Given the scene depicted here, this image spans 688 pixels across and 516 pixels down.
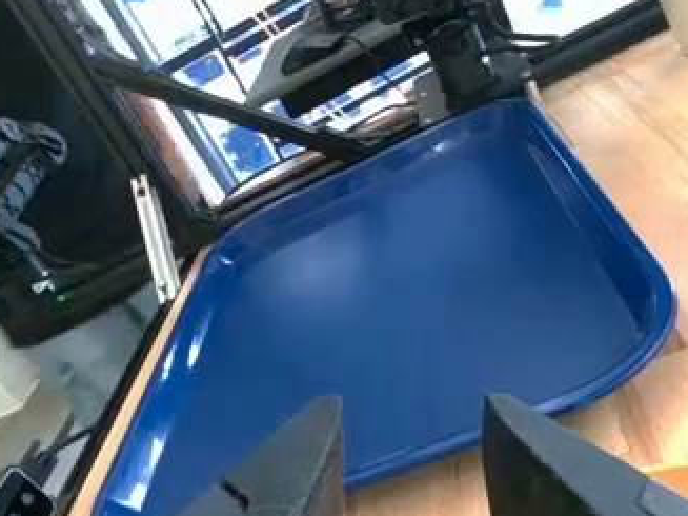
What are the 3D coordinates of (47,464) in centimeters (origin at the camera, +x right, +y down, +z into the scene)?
(-23.7, 16.5, 53.6)

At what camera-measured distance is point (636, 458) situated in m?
0.282

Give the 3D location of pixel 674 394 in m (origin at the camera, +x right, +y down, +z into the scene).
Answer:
(0.149, 0.062, 0.302)

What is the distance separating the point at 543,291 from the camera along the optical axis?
1.361ft

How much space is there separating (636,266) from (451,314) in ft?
0.404

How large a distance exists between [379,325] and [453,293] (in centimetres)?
5.6

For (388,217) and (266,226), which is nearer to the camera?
(388,217)

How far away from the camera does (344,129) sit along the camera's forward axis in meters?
0.865

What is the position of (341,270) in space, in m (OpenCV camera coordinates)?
(-0.002, 0.012, 0.578)

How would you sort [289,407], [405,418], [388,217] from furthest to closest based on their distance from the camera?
[388,217] → [289,407] → [405,418]

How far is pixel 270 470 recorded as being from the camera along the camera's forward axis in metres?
0.076

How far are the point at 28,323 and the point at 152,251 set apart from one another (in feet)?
0.881

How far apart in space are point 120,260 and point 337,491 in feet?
2.780

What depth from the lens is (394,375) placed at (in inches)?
16.37

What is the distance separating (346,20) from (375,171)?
0.167m

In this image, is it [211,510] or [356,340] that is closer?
[211,510]

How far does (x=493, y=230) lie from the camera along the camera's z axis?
0.510m

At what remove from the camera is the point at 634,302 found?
0.357 meters

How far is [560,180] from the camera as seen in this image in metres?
0.502

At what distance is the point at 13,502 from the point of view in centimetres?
43.5

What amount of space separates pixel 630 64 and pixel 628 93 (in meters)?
0.071

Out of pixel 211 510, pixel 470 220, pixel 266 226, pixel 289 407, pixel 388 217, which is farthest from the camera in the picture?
pixel 266 226
